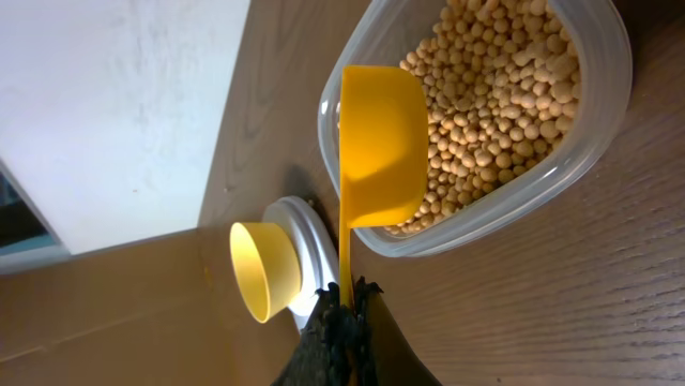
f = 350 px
Measured point to point, the surface at (95, 160) and the surface at (237, 218) are 289 mm apart.
Measured from the camera, the surface at (532, 240) is 199 mm away.
The segment joining the surface at (221, 202) and the surface at (532, 240) has a length of 724 mm.
Straight-line distance, the surface at (518, 285) to the surface at (271, 245): 246 mm.
The camera depth at the surface at (221, 202) is 811 mm.
Taking the surface at (271, 245) as the reference, the surface at (95, 160) is farther away by 290 mm.
